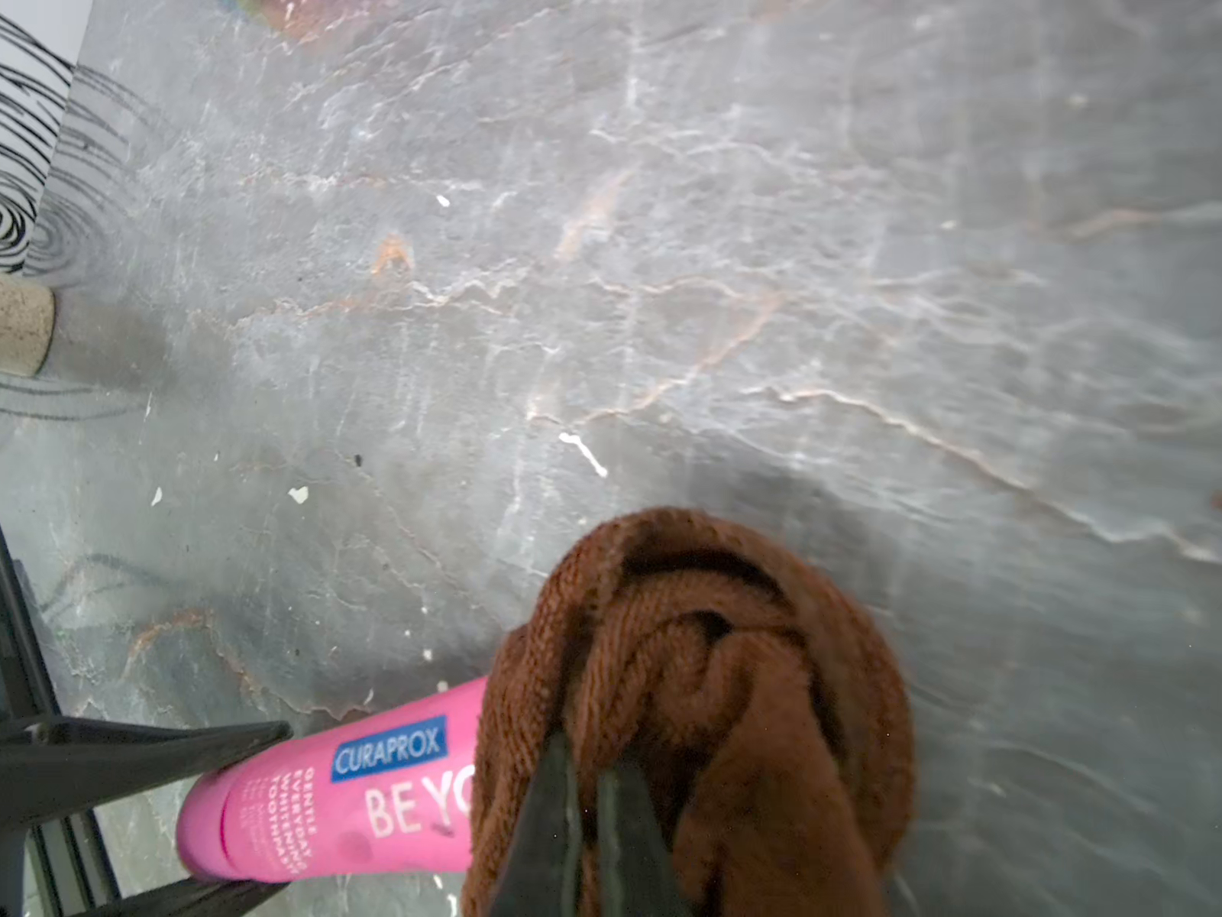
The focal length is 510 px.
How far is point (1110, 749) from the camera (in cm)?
7.1
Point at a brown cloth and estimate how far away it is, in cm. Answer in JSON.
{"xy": [699, 657], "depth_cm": 8.2}
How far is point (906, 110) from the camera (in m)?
0.093
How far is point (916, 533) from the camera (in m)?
0.085
